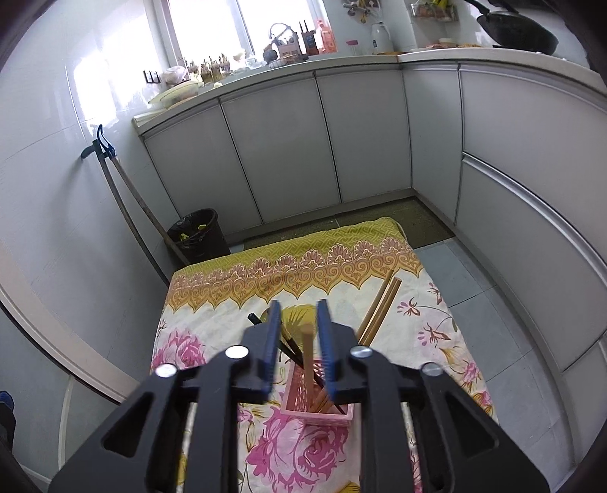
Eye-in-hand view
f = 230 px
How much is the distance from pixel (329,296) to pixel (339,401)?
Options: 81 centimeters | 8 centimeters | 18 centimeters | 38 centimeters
38 centimeters

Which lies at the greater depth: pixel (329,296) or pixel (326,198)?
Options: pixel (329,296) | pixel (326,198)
pixel (326,198)

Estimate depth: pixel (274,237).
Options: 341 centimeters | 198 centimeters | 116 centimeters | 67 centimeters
116 centimeters

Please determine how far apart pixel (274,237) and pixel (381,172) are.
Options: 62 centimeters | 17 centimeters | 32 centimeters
62 centimeters

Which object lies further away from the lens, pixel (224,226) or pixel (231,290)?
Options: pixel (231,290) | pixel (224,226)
pixel (224,226)

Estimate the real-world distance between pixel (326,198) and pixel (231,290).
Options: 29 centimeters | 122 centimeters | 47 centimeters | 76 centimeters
76 centimeters

